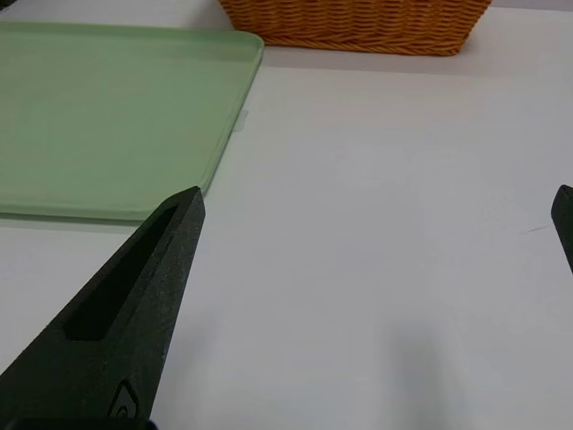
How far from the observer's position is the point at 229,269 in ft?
0.803

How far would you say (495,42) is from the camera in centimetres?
46.4

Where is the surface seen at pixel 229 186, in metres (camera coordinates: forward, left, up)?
(0.298, 0.035, 0.018)

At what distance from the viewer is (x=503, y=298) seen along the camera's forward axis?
0.721 ft

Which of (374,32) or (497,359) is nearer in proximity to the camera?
(497,359)

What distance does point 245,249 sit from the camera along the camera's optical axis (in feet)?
0.836

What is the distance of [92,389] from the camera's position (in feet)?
0.221

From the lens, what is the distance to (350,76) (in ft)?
1.337

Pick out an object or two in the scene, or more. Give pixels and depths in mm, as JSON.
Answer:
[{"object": "orange basket", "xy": [362, 12], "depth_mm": 410}, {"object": "green tray", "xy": [44, 112], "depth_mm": 371}]

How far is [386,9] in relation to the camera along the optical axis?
403 mm

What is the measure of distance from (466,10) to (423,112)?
115mm

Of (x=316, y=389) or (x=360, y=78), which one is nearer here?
(x=316, y=389)

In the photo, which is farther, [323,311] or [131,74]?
[131,74]

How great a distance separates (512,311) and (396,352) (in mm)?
64

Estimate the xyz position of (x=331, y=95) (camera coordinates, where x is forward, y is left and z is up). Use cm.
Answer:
(38.3, -3.9, 10.0)

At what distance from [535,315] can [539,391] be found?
41mm

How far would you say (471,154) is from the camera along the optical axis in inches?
12.36

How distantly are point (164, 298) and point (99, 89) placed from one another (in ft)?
1.144
